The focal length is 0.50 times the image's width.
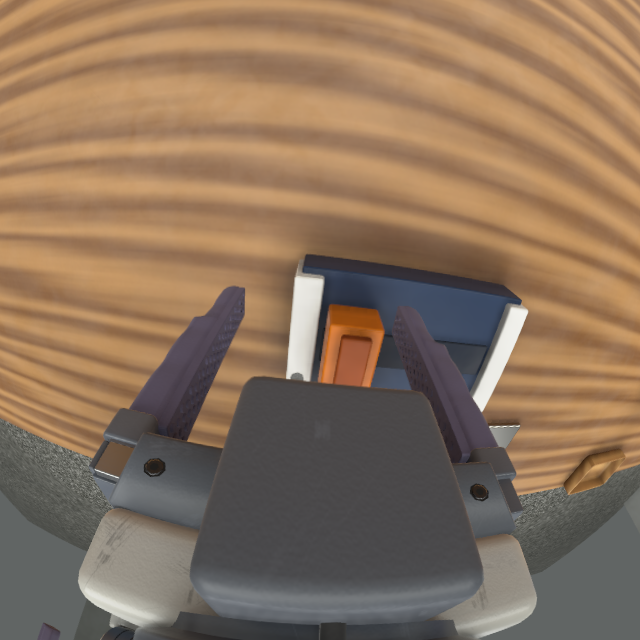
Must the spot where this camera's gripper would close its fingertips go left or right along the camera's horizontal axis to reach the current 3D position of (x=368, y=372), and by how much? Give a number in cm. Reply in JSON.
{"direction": "right", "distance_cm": 3.3}

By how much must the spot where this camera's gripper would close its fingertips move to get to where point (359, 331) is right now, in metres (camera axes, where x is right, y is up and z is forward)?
(0.025, -0.013, 0.032)

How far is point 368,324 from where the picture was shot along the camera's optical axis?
0.674ft

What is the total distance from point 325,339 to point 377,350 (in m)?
0.039

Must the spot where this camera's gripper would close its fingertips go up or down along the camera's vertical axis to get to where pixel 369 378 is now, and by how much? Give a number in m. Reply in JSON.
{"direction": "down", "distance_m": 0.046}

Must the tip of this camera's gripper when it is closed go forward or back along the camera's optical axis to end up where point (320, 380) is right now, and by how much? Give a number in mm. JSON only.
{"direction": "forward", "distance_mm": 58}

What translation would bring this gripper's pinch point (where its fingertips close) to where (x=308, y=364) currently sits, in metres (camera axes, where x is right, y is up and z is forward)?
(-0.009, -0.040, 0.075)

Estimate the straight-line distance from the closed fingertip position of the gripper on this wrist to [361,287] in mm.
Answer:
64

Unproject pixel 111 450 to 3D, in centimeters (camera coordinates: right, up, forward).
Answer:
(-5.1, -3.2, 6.1)

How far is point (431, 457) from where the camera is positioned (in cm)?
3.8

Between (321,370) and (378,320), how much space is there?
0.055 meters

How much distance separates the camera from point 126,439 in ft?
0.212

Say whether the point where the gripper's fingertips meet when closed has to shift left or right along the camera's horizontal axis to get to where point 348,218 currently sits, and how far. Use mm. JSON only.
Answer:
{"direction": "right", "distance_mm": 21}

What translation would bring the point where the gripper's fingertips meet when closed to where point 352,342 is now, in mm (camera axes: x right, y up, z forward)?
(20, -19, 28)

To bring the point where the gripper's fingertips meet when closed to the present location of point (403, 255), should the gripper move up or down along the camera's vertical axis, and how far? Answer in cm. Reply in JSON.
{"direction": "up", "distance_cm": 4.7}

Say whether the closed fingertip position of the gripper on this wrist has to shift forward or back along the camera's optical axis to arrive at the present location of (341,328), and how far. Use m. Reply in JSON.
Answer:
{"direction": "forward", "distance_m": 0.032}

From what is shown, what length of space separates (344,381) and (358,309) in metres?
0.052

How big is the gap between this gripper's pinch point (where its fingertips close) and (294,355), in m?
0.081

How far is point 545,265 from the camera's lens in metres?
0.244

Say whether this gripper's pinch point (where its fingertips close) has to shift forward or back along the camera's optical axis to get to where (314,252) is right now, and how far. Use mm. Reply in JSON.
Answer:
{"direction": "forward", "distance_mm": 78}
